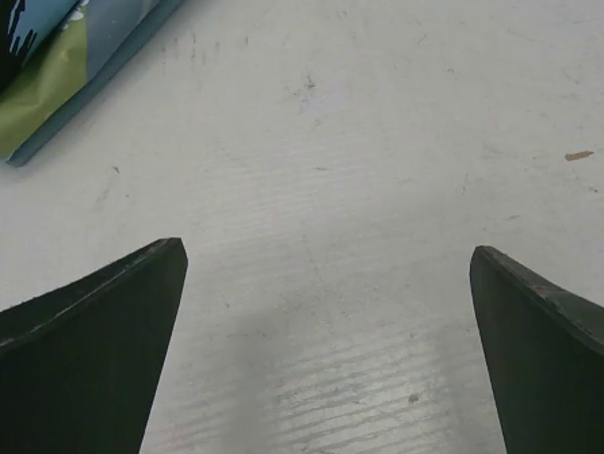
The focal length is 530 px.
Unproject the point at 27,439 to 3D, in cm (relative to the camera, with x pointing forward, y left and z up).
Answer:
(8.4, 4.1, -3.2)

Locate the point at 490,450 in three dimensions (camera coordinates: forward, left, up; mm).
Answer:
(177, -63, -75)

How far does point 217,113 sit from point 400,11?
0.107m

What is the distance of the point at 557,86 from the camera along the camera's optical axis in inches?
9.18

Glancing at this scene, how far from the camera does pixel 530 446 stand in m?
0.100

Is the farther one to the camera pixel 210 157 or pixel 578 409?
pixel 210 157

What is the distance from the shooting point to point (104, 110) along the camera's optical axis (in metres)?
0.257

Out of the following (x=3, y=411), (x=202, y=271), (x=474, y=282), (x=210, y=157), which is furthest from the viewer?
(x=210, y=157)

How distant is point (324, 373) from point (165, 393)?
5.8 centimetres

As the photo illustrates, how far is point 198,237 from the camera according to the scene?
22.3cm

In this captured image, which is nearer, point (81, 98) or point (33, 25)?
point (33, 25)

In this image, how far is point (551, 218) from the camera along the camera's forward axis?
0.207m

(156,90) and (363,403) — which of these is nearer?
(363,403)

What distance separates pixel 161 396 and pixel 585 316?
0.506ft

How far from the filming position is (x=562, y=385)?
0.277 ft

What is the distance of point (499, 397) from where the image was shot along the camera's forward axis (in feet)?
0.398

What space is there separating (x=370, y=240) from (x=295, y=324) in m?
0.044

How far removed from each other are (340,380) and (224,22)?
18.7 cm

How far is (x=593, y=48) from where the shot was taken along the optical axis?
239mm

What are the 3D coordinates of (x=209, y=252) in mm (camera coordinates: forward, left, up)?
(220, 37, -10)

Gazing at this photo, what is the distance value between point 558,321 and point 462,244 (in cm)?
12.3

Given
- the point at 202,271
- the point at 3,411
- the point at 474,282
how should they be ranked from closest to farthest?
the point at 3,411, the point at 474,282, the point at 202,271

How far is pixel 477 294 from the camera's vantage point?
0.140 metres
